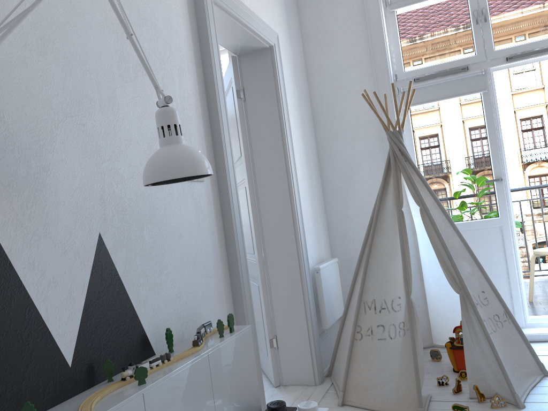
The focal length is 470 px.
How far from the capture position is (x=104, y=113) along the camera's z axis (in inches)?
57.7

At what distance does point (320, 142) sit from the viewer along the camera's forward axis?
3625 millimetres

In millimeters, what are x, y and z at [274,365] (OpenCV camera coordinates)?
(5, 954, 2906)

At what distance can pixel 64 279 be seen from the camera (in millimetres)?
1237

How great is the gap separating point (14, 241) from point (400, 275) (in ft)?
6.42

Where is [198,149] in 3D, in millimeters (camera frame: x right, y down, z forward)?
(-314, -250, 1967)

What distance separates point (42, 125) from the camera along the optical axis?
124 cm

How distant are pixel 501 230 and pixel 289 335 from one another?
5.44 ft

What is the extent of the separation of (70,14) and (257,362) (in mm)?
1530

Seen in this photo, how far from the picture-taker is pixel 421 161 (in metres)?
3.48

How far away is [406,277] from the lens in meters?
2.43

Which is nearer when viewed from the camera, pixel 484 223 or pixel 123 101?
pixel 123 101

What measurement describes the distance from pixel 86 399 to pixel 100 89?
0.89m

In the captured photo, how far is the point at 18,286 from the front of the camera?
1.11 m

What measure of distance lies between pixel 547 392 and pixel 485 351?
346 millimetres

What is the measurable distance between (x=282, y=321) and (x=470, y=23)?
2431mm

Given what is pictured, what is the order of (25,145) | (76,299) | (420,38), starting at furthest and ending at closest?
(420,38)
(76,299)
(25,145)

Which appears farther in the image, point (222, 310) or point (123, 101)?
point (222, 310)

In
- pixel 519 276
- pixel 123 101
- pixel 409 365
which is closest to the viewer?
pixel 123 101

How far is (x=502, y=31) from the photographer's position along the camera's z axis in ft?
10.7

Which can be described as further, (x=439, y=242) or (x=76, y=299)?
(x=439, y=242)

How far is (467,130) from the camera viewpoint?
3363 millimetres

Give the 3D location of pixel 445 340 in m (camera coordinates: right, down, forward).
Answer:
(1.15, 0.88, 3.19)
